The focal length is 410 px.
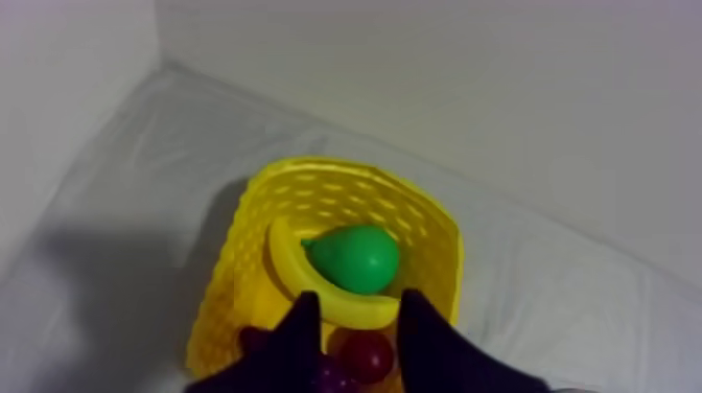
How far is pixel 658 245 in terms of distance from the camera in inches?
20.14

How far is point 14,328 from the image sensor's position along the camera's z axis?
0.32m

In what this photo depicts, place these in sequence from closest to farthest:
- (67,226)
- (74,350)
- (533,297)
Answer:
1. (74,350)
2. (67,226)
3. (533,297)

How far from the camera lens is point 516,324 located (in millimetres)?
458

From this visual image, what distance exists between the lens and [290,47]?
1.525 feet

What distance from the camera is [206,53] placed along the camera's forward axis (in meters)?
0.51

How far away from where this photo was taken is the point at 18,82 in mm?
281

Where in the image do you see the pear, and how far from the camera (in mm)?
(356, 258), 387 mm

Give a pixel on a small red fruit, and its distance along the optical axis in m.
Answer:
(367, 354), 0.349 m

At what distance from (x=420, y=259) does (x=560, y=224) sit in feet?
0.95

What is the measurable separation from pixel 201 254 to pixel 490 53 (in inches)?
14.80

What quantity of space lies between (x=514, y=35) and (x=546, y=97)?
87 mm

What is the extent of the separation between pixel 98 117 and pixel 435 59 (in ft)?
1.40

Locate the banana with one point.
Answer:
(312, 284)

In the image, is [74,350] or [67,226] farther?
[67,226]

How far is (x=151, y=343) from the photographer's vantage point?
35.4 centimetres

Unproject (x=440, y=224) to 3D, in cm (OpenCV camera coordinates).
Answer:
(8.5, 2.3, 38.0)

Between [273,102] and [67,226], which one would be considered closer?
[67,226]

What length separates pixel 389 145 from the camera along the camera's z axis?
53.3 centimetres

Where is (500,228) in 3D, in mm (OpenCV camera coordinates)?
(204, 38, 523)
